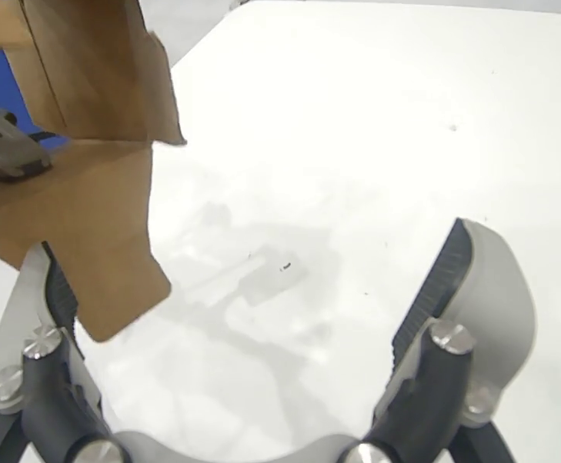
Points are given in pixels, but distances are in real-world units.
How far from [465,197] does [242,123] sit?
283mm

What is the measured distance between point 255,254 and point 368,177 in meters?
0.134

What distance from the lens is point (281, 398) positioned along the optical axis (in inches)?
11.64

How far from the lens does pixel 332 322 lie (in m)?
0.314

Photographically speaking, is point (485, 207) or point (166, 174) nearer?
point (485, 207)

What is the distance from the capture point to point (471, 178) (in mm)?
340

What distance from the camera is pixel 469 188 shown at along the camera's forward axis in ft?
1.103

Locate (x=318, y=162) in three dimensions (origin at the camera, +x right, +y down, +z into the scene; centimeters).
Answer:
(4.5, -7.7, 40.8)

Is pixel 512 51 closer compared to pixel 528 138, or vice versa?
pixel 528 138

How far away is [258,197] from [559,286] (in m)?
0.263

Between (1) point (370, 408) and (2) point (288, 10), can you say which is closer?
(1) point (370, 408)

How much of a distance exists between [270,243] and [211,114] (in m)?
0.256

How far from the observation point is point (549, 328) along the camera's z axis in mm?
264

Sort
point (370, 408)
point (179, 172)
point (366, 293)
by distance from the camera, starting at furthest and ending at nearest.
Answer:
1. point (179, 172)
2. point (366, 293)
3. point (370, 408)

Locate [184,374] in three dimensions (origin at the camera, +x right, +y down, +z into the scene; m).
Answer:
(-0.083, 0.129, 0.331)

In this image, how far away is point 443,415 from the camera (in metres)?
0.068

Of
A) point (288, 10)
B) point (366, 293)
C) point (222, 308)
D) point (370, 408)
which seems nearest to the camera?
point (370, 408)

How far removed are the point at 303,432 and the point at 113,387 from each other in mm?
191

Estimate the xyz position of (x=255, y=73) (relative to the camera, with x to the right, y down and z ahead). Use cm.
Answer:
(-3.1, -24.1, 54.5)

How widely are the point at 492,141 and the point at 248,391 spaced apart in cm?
30.4

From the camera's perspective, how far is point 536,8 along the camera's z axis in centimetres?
127.8

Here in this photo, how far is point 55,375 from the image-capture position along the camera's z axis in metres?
0.071

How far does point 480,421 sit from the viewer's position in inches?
3.10
